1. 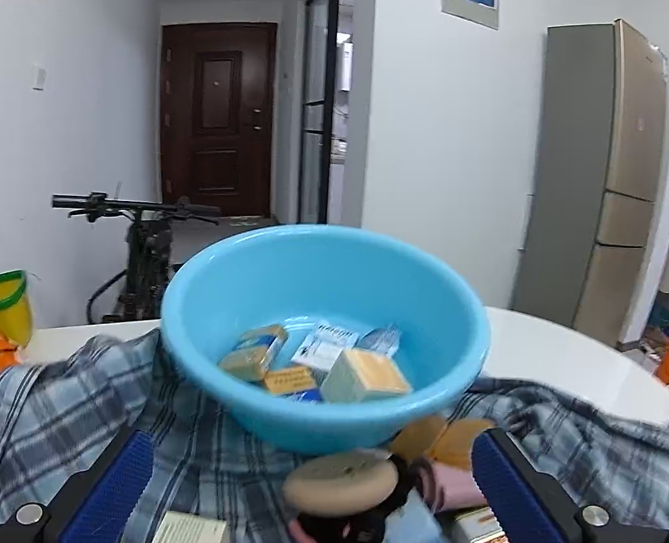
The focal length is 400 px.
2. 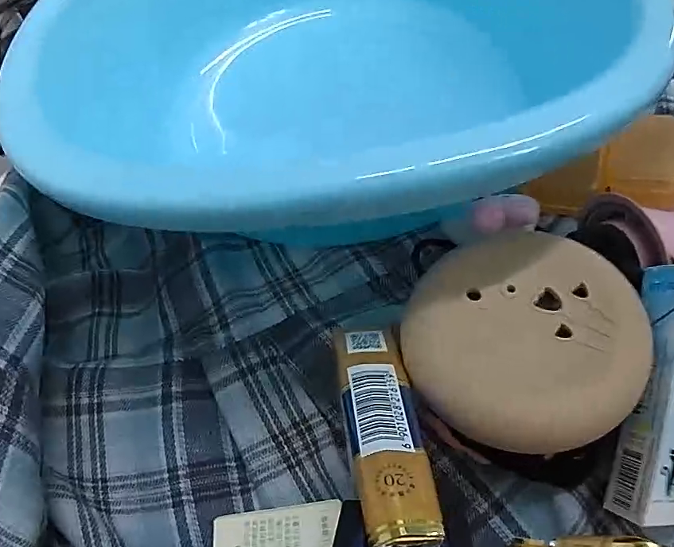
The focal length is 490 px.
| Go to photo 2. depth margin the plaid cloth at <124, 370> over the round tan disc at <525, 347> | 6 cm. |
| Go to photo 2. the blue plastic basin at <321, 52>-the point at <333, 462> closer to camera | The point at <333, 462>. |
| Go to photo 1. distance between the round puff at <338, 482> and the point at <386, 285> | 28 cm. |
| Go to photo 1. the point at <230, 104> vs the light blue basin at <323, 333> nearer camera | The light blue basin at <323, 333>. |
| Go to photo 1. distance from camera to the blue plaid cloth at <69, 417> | 21 cm. |
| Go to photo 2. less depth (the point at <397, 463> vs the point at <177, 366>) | The point at <397, 463>. |
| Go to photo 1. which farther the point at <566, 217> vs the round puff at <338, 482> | The point at <566, 217>. |
